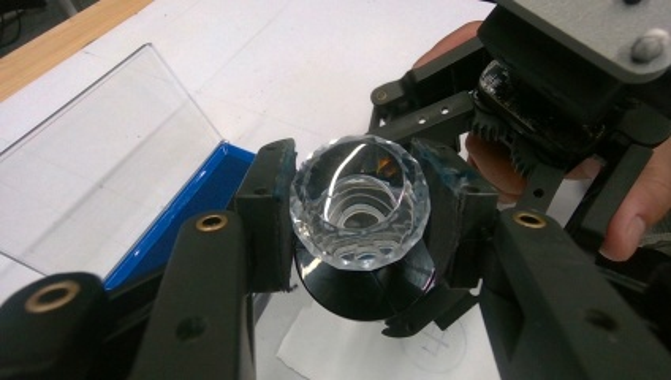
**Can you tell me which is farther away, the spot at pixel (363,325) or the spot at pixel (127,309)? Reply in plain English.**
As for the spot at pixel (363,325) and the spot at pixel (127,309), the farther away is the spot at pixel (363,325).

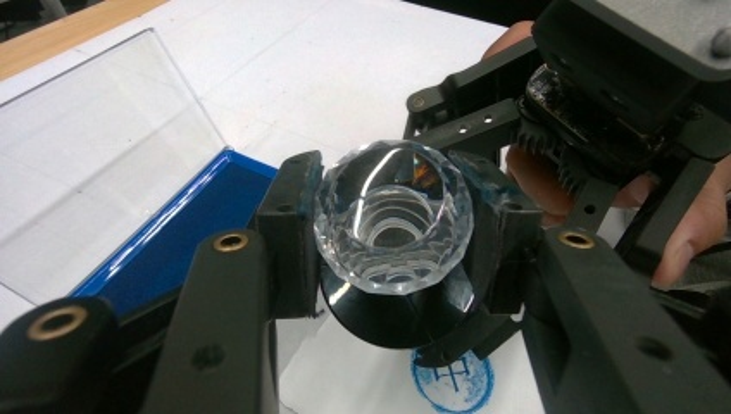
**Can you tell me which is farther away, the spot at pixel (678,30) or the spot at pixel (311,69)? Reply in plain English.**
As for the spot at pixel (678,30) and the spot at pixel (311,69), the farther away is the spot at pixel (311,69).

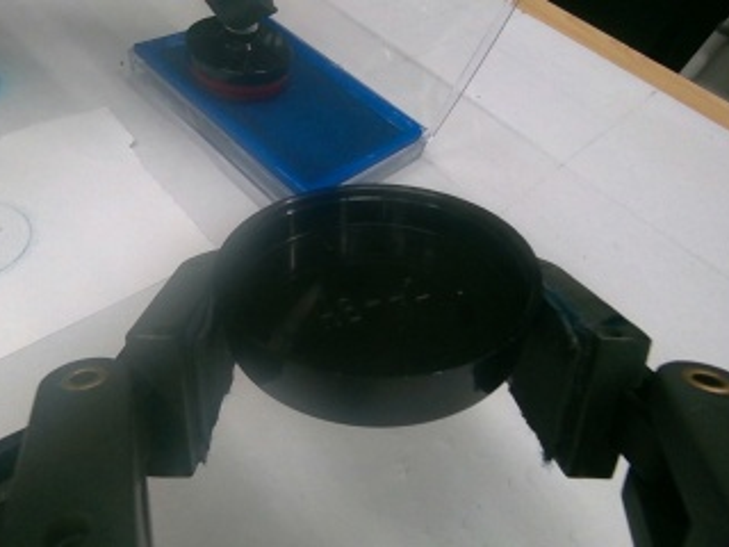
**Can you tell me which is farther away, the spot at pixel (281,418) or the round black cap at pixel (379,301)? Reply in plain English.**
As for the spot at pixel (281,418) and the round black cap at pixel (379,301), the farther away is the spot at pixel (281,418).

